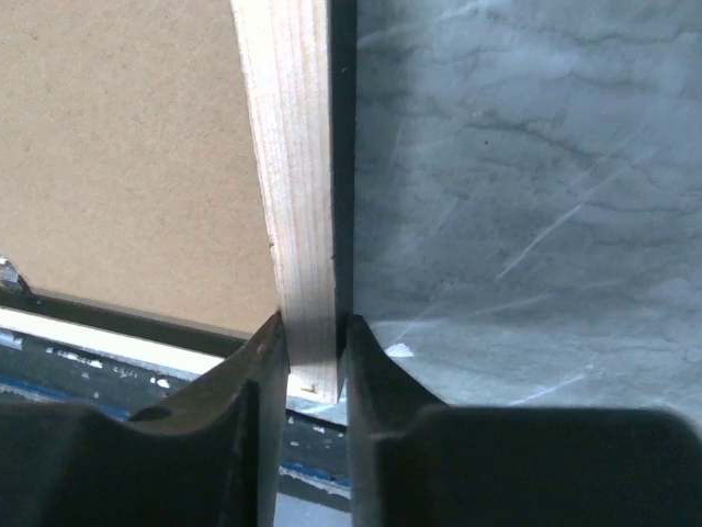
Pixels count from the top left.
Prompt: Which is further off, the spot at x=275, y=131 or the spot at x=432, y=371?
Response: the spot at x=432, y=371

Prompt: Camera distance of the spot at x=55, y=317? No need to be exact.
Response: 192 mm

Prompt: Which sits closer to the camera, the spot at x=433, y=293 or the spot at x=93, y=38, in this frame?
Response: the spot at x=93, y=38

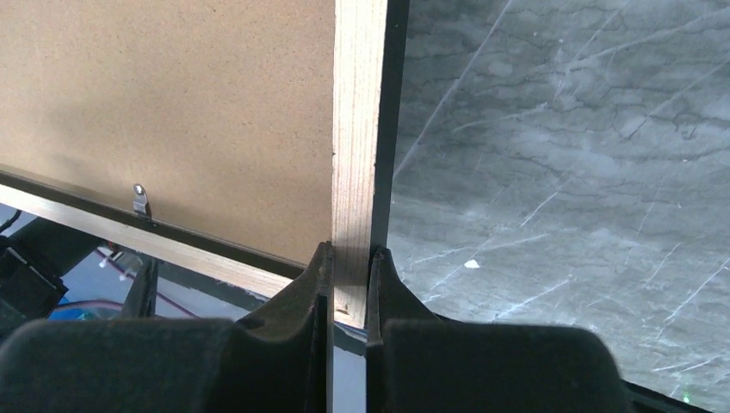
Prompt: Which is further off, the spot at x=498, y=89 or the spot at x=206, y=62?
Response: the spot at x=498, y=89

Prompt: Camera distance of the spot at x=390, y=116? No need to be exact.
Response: 114 mm

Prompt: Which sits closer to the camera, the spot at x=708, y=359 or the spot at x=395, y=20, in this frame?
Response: the spot at x=395, y=20

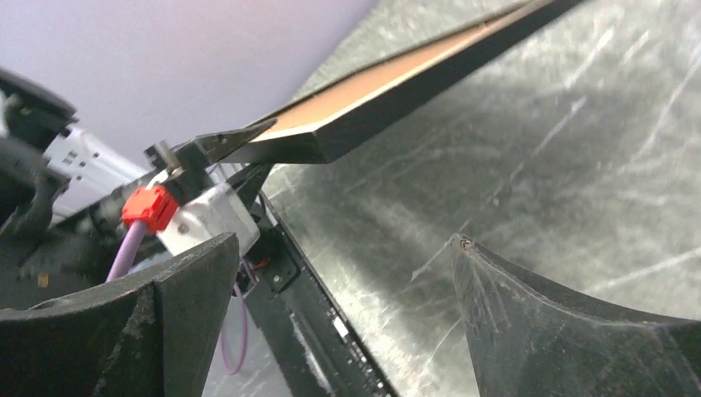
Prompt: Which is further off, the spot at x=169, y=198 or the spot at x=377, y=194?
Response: the spot at x=377, y=194

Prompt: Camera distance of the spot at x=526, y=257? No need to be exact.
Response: 417 mm

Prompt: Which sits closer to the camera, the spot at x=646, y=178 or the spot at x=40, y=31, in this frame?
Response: the spot at x=646, y=178

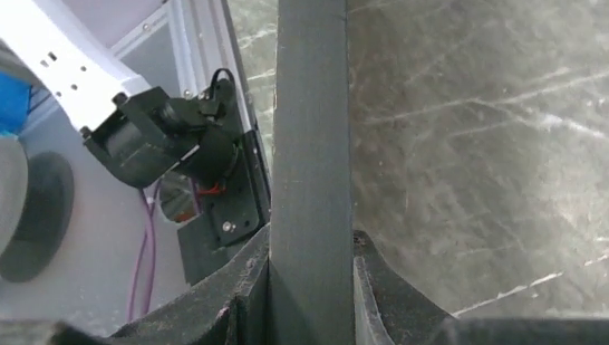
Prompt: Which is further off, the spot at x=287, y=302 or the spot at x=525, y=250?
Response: the spot at x=525, y=250

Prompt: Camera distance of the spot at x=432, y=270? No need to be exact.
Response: 396 mm

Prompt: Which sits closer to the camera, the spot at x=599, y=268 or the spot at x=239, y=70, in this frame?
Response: the spot at x=599, y=268

